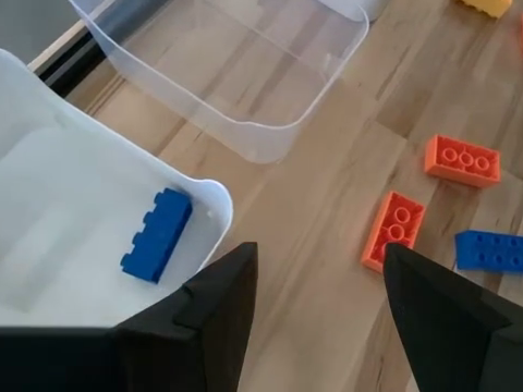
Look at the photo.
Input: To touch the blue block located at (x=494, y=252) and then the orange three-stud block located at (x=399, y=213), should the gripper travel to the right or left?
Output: Left.
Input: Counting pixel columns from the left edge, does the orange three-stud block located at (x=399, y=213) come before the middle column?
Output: No.
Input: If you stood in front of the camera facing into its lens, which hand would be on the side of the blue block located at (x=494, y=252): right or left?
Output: Left.
